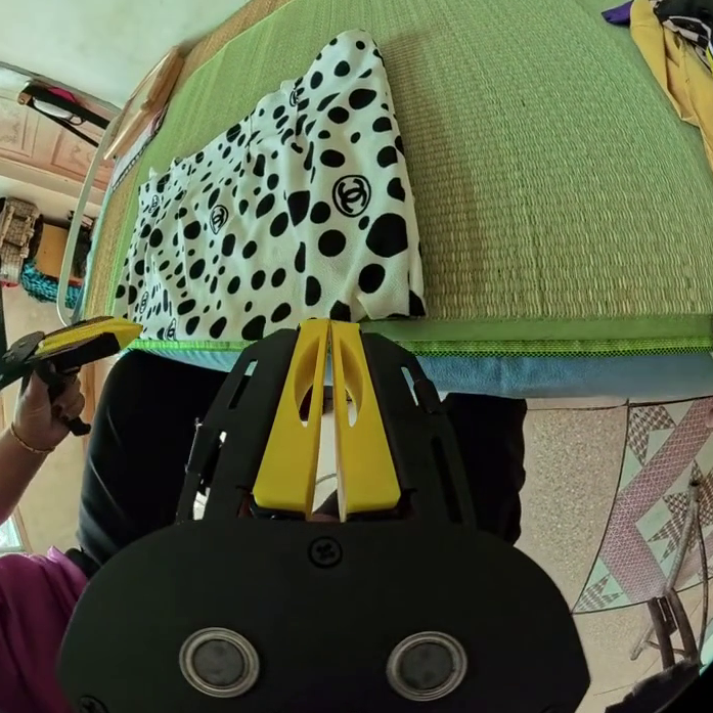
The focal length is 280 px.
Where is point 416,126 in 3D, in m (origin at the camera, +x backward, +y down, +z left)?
(-0.201, -0.201, -0.060)

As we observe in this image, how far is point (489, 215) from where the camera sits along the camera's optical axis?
17.6 centimetres

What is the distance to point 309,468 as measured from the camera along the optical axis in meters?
0.068

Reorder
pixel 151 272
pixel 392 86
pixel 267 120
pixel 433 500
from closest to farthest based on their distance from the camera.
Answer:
1. pixel 433 500
2. pixel 392 86
3. pixel 267 120
4. pixel 151 272

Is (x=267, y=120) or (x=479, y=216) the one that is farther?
(x=267, y=120)

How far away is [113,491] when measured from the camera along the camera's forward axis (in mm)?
299

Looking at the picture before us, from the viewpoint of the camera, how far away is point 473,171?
18.1cm

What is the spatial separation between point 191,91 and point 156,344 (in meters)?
0.648

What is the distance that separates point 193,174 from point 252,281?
0.285m

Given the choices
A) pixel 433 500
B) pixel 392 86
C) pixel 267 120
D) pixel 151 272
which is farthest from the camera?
pixel 151 272

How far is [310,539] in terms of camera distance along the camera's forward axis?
0.160 feet

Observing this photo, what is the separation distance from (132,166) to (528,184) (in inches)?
38.82

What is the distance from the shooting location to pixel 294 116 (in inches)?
9.59

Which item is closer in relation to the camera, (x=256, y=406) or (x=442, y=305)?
(x=256, y=406)

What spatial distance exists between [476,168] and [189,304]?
0.341 m

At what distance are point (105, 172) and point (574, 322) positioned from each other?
228.6 centimetres

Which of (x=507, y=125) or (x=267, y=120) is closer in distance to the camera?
(x=507, y=125)

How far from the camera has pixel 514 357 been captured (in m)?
0.174

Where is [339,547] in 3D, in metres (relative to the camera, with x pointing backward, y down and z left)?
(-0.049, 0.037, 0.002)

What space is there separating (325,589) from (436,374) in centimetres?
18.0

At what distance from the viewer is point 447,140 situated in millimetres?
189

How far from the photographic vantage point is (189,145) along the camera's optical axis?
15.41 inches

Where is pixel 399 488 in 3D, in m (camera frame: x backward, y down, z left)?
(-0.067, 0.032, -0.011)
